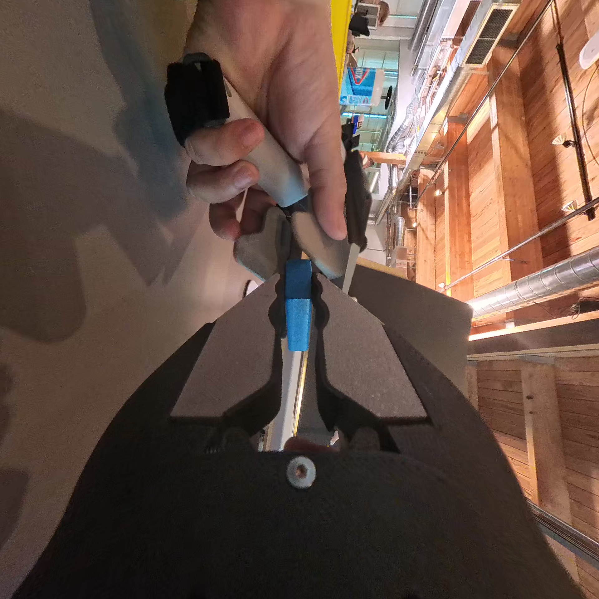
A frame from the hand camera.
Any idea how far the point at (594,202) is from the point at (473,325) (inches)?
~78.5 inches
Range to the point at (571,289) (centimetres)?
~185.9 centimetres
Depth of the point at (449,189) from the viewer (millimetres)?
~4698 millimetres
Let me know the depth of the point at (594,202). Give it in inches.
~76.2 inches
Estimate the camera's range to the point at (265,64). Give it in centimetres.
~13.1 centimetres
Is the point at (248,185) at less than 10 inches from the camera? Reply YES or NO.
YES
